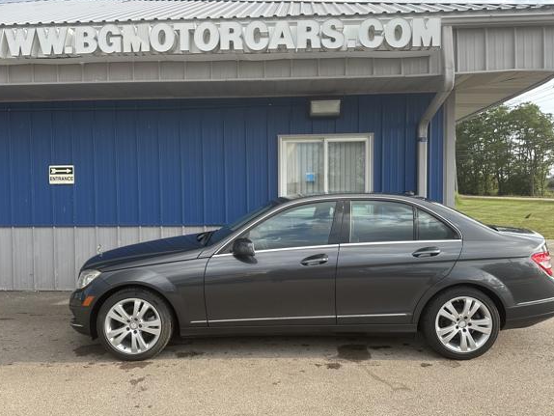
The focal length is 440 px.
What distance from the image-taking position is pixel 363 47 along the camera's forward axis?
522 cm

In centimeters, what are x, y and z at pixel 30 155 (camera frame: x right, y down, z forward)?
(-391, -83, 680)

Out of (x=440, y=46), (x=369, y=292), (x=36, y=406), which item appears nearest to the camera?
(x=36, y=406)

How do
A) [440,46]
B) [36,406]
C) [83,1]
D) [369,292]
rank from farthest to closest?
[83,1] > [440,46] > [369,292] > [36,406]

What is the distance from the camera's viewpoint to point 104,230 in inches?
268

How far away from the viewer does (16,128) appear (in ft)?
22.2

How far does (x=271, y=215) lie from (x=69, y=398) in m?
2.24

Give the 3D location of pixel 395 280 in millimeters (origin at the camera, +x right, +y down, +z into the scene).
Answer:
(1067, 654, 3965)

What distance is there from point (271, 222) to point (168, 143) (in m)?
3.32

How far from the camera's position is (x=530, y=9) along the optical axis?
17.5ft

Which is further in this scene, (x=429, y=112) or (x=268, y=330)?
(x=429, y=112)

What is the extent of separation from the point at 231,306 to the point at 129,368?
105 centimetres

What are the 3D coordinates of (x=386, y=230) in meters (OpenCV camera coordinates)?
(1.03, 0.21, 4.13)

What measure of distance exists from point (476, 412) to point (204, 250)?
251cm

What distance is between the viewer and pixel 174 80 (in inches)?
222

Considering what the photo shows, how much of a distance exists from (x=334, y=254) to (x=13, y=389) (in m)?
2.91

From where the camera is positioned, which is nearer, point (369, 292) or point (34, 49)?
point (369, 292)

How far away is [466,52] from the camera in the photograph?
5.57 m

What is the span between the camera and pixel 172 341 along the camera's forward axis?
449 cm

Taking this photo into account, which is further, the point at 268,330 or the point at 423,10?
the point at 423,10

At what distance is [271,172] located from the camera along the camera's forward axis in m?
6.74

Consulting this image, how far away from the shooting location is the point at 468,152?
66754mm

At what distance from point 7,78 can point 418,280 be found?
5717mm
